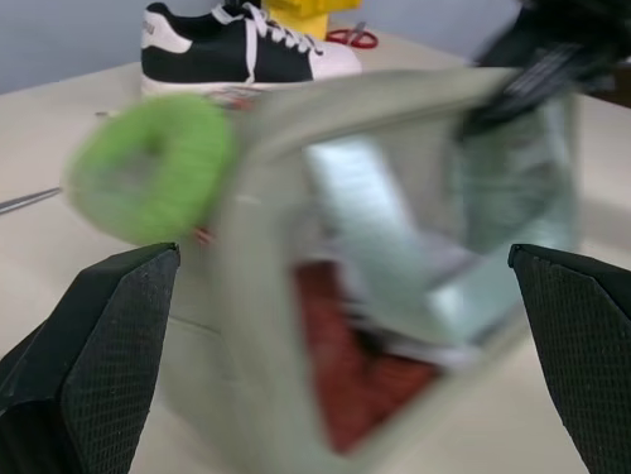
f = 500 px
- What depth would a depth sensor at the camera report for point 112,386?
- 6.9 centimeters
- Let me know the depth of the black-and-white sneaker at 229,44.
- 53.0 centimeters
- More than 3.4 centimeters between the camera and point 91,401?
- yep
